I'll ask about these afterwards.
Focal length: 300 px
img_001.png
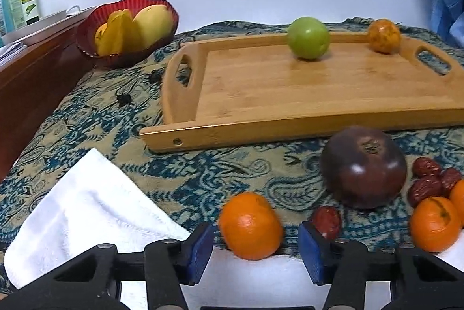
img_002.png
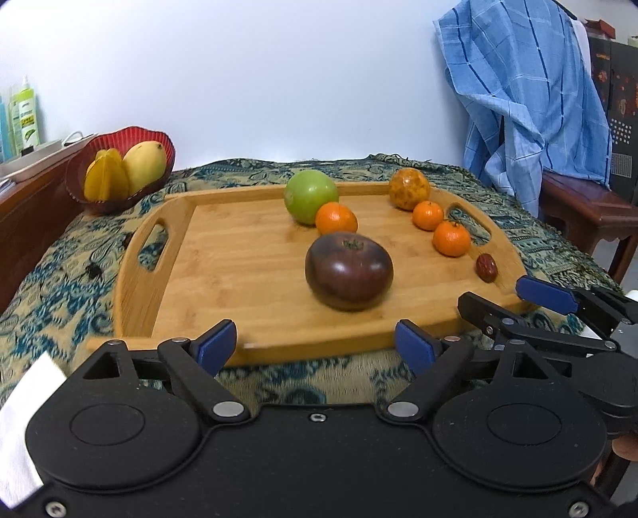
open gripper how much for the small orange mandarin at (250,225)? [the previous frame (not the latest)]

3.4cm.

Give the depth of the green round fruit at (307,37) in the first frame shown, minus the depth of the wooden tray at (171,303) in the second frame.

13.6cm.

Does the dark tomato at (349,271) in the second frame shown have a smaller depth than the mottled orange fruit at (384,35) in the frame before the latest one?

Yes.

